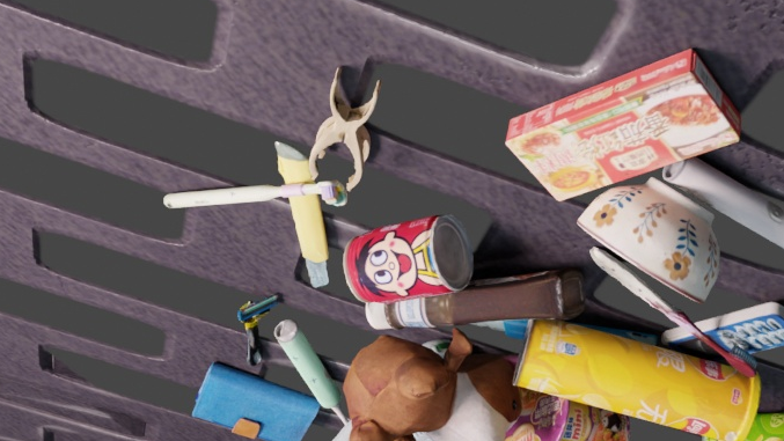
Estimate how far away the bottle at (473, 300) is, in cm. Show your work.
Edges: (364, 309), (584, 292)
True size across the line of sight ~ 19.5 cm
Apparent size = sqrt((584 - 364)**2 + (309 - 292)**2) = 221 px
Focal length ~ 1060 px
Depth = focal length * true size / apparent size = 1060 * 19.5 / 221 = 93.5 cm
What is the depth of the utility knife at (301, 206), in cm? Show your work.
Edges: (283, 142), (324, 286)
True size across the line of sight ~ 13.0 cm
Apparent size = sqrt((324 - 283)**2 + (286 - 142)**2) = 150 px
Depth = focal length * true size / apparent size = 1060 * 13.0 / 150 = 91.9 cm
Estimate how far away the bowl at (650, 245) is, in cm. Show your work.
Edges: (591, 200), (717, 280)
True size across the line of sight ~ 11.2 cm
Apparent size = sqrt((717 - 591)**2 + (280 - 200)**2) = 149 px
Depth = focal length * true size / apparent size = 1060 * 11.2 / 149 = 79.7 cm
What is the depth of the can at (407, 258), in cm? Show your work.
Edges: (344, 273), (472, 250)
True size across the line of sight ~ 11.1 cm
Apparent size = sqrt((472 - 344)**2 + (273 - 250)**2) = 130 px
Depth = focal length * true size / apparent size = 1060 * 11.1 / 130 = 90.5 cm
